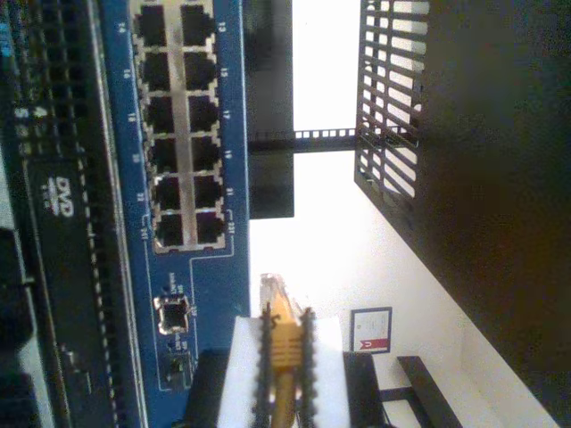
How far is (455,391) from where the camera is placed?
4156 mm

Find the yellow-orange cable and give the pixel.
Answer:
(283, 342)

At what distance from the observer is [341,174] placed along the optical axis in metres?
3.33

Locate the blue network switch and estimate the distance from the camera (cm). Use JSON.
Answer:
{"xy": [183, 124], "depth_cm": 18.7}

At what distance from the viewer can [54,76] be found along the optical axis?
16.6 cm

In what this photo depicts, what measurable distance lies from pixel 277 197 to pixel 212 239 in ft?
9.45

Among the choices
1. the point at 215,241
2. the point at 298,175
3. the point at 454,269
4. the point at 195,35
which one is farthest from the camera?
the point at 298,175

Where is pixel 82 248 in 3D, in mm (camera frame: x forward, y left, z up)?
(186, 71, -12)

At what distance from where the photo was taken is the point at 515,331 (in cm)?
31.9

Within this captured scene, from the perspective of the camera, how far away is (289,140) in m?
0.93

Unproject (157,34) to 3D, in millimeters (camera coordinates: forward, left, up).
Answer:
(177, 43, 57)

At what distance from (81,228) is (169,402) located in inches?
3.41

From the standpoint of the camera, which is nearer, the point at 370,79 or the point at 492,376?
the point at 370,79

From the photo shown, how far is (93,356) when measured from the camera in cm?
20.1

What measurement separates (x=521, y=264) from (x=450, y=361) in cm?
415.5

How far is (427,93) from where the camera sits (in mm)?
425

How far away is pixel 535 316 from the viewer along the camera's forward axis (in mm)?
299

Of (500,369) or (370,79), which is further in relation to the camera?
(500,369)

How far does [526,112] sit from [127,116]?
8.44 inches
